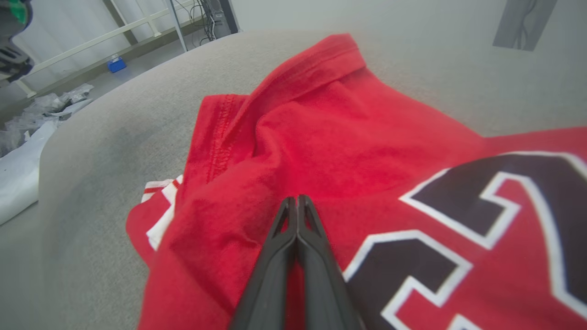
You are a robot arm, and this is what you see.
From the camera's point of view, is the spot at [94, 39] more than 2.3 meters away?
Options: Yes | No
No
